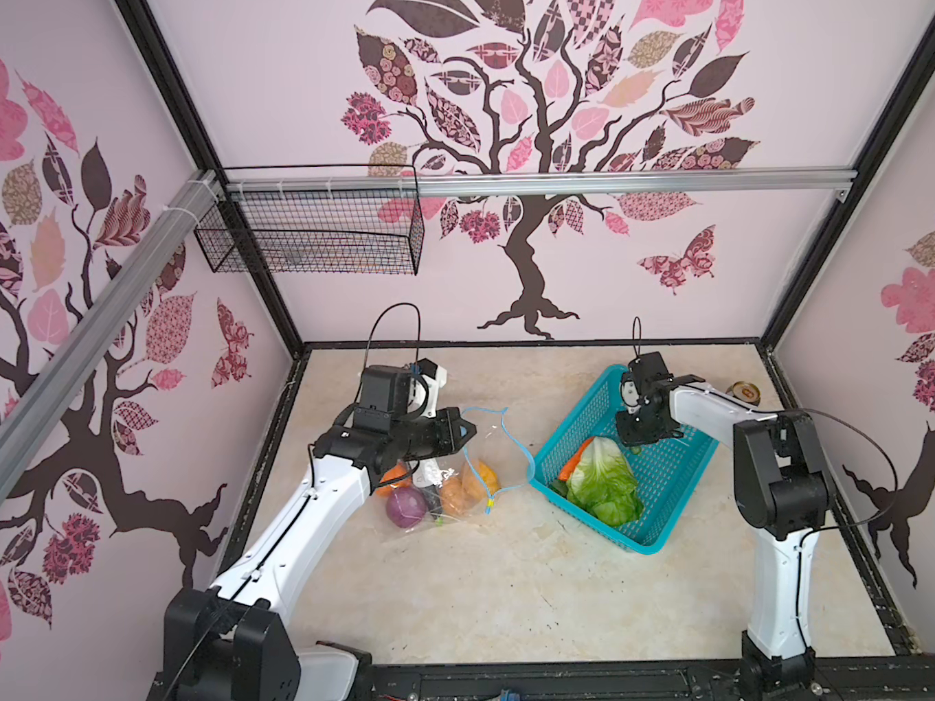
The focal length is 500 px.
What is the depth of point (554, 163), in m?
0.935
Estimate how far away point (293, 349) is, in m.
1.247
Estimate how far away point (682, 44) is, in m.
0.782
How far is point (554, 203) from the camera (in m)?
1.004
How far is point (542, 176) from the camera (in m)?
0.961
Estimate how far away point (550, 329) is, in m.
1.245
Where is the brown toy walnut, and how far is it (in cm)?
(453, 492), 91.4 cm
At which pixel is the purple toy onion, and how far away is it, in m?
(405, 505), 0.898 m
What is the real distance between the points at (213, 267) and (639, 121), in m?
0.795
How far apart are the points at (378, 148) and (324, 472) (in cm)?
64.5
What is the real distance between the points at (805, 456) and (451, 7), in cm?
79.4
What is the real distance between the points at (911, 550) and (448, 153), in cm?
107.6
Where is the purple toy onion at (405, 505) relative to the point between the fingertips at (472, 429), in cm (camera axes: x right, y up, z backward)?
-12.8, -14.4, -8.0
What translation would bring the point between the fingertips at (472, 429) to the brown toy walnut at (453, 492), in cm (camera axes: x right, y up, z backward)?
-4.4, -12.3, -9.5
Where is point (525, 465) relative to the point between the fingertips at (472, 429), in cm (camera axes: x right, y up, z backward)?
8.8, -6.6, -4.6
